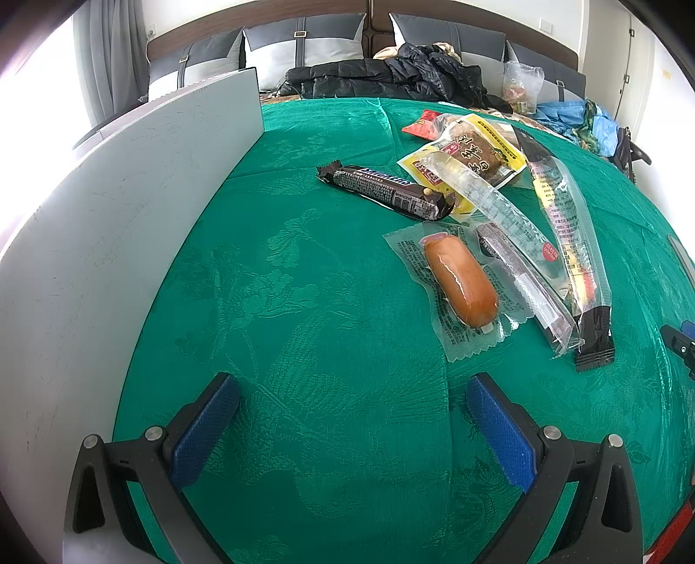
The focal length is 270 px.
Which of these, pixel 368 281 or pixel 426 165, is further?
pixel 426 165

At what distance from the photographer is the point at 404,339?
121mm

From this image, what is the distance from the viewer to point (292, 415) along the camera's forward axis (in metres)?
0.101

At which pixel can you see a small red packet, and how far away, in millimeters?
(424, 124), 253 millimeters

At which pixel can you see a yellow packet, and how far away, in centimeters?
[474, 161], 17.0 centimeters

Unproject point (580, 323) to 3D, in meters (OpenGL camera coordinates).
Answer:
(0.119, -0.013, -0.100)

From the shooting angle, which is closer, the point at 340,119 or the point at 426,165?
the point at 426,165

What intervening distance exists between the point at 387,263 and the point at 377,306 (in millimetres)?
30

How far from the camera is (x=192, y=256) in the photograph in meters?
0.155

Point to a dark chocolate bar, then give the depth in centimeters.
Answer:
[387,191], 17.3 centimeters

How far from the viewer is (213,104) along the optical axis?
16.1 centimetres

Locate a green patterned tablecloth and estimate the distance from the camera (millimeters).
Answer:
[304, 304], 133 millimeters

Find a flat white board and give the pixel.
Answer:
[109,243]

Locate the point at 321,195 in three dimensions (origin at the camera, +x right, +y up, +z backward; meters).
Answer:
(-0.022, 0.078, -0.191)

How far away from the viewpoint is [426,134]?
0.250 metres

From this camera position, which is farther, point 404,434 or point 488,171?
point 488,171

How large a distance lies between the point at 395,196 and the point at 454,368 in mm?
118

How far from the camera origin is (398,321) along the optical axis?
127mm

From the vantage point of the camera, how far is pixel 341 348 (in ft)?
0.390

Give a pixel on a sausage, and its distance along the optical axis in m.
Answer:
(461, 286), 0.122 m

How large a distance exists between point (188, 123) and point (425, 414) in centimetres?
23.3

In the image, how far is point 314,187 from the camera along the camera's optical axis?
0.199 meters

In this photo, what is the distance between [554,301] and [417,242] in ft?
0.294
